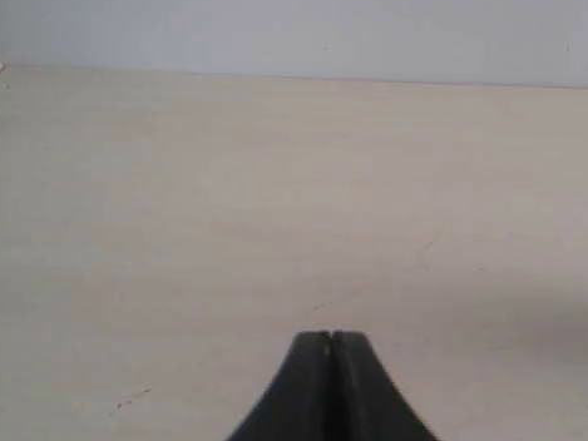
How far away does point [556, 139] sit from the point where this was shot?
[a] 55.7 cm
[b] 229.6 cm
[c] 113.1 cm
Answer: a
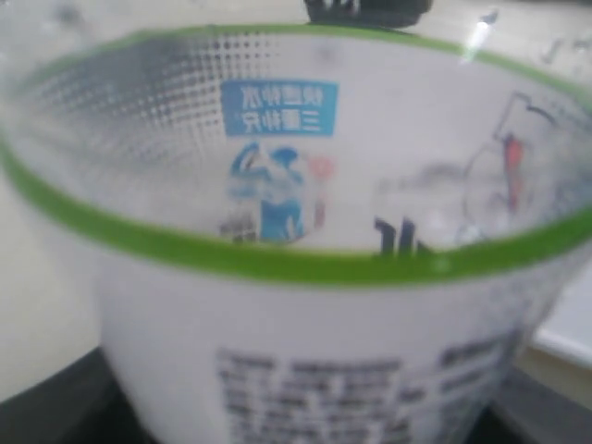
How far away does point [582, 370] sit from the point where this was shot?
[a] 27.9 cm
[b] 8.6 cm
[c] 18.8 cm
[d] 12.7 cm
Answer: c
